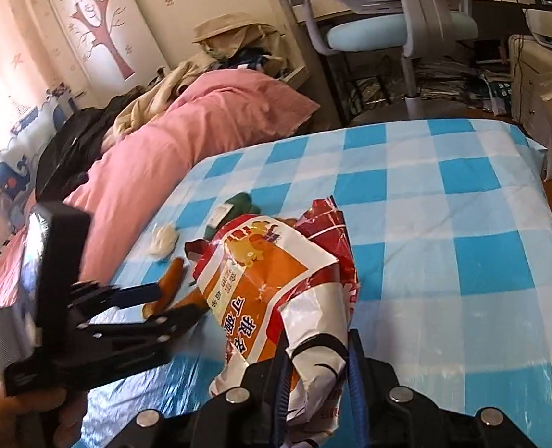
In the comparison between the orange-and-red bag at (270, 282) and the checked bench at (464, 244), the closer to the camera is the orange-and-red bag.
